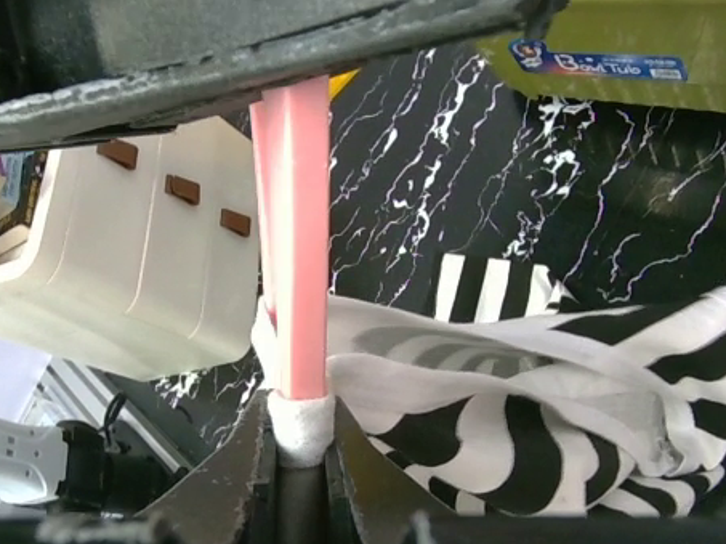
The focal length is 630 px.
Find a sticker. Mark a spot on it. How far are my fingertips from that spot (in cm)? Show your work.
Where the fingertips would meet: pixel (301, 406), depth ≈ 14.9 cm
Sticker: pixel (536, 60), depth ≈ 46.1 cm
Forward = object depth − fingertip depth = 46.1 − 14.9 = 31.2 cm
Right of the fingertips ≈ 17.0 cm
Down from the fingertips ≈ -21.5 cm
Straight-line distance = √(forward² + right² + down²) = √(31.2² + 17.0² + (-21.5)²) = 41.5 cm
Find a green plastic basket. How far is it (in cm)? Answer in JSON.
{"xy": [717, 44], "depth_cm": 35.4}
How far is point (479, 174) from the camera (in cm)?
55.8
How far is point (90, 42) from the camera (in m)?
0.086
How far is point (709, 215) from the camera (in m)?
0.433
